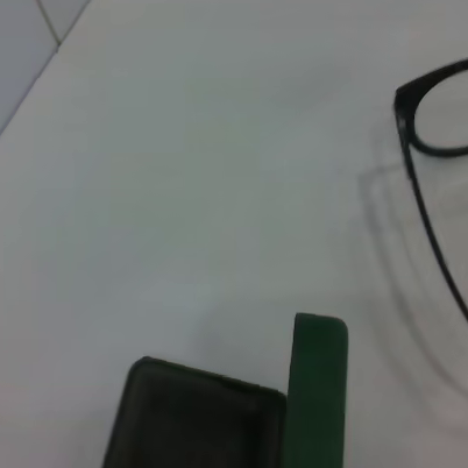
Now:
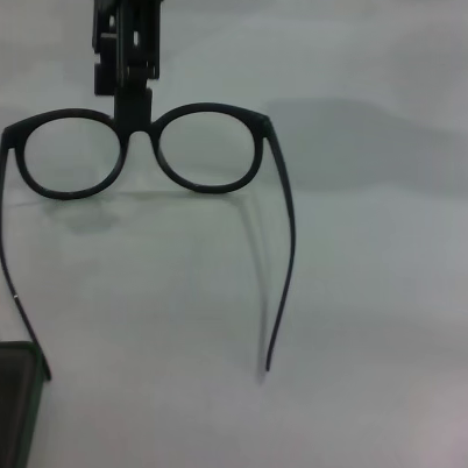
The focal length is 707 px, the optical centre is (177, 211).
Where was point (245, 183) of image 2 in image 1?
out of view
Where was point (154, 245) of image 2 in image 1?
out of view
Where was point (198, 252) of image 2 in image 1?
out of view
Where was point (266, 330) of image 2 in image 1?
out of view
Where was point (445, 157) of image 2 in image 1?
out of view
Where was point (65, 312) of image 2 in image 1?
out of view
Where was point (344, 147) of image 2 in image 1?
out of view
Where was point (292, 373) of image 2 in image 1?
out of view
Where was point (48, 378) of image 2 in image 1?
out of view
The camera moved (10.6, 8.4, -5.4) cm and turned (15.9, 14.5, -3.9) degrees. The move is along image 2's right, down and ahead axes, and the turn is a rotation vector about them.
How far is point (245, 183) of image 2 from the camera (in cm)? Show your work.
Same point in image 1: out of view, so can't triangulate
Depth: about 40.2 cm
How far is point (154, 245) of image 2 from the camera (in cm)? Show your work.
Same point in image 1: out of view, so can't triangulate
Depth: about 37.1 cm
